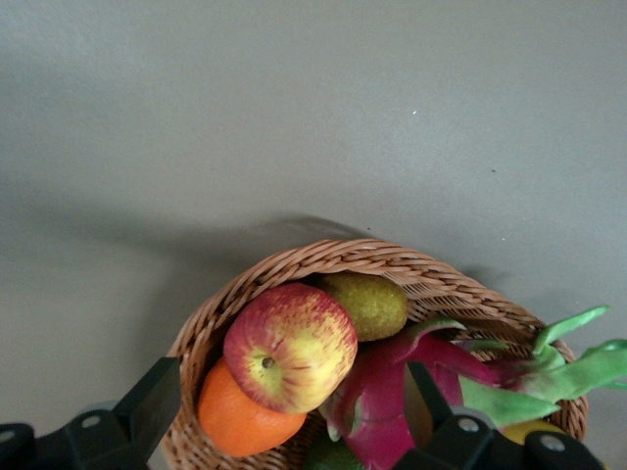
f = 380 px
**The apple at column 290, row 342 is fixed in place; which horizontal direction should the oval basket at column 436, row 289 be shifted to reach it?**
left

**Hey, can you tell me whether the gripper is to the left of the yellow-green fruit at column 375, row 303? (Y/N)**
Y

